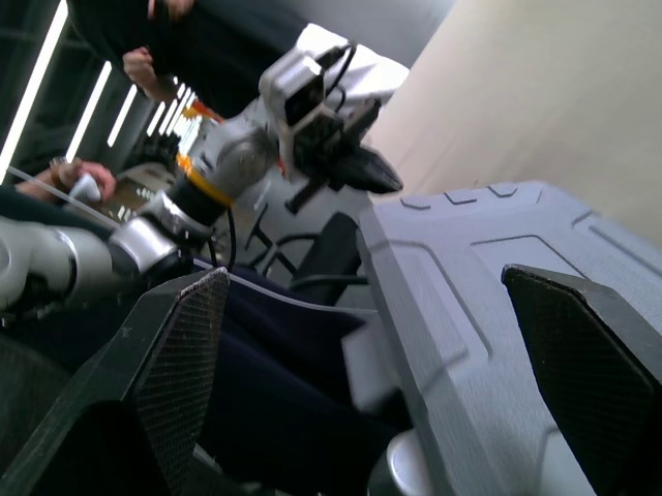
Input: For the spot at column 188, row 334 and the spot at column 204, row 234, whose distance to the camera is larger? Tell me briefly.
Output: That would be the spot at column 204, row 234.
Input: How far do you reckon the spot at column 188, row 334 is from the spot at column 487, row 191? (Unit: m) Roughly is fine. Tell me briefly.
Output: Around 0.25 metres, point to point.
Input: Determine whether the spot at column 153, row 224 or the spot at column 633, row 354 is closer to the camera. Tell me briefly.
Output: The spot at column 633, row 354 is the nearer one.
